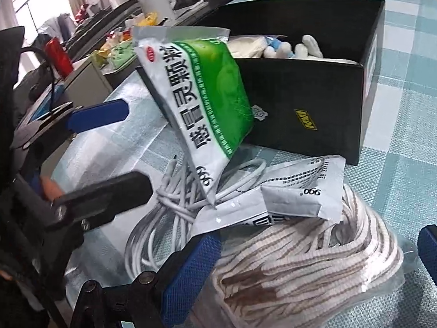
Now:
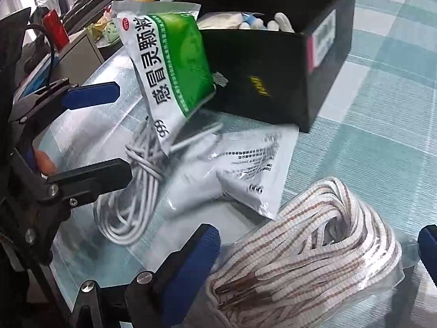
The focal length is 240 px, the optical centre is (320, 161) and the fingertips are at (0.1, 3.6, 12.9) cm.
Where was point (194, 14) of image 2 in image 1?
[223, 40]
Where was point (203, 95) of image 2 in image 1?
[244, 133]
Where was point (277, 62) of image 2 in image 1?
[326, 94]
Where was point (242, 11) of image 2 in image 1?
[265, 34]
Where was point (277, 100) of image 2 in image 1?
[324, 133]
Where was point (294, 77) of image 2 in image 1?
[346, 109]
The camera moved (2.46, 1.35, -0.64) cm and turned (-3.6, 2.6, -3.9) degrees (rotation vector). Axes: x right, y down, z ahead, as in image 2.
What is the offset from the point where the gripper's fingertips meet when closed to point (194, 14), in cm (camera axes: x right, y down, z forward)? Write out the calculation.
Same point in image 1: (223, 40)
Lens distortion: too large to triangulate
Depth by eye ≈ 11.5 cm
Right of the camera ≈ -8.0 cm
Down from the camera ≈ -9.3 cm
Offset = (right, down, depth) - fingertips = (-8.0, -9.3, 11.5) - (0.1, 3.6, 12.9) = (-8.1, -12.9, -1.4) cm
Would closing now pinch that exact spot? no
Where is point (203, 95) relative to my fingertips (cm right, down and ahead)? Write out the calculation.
Same point in image 1: (244, 133)
Lens distortion: too large to triangulate
Depth by eye ≈ 12.2 cm
Right of the camera ≈ -6.7 cm
Down from the camera ≈ -3.8 cm
Offset = (right, down, depth) - fingertips = (-6.7, -3.8, 12.2) - (0.1, 3.6, 12.9) = (-6.8, -7.4, -0.7) cm
Would closing now pinch that exact spot? no
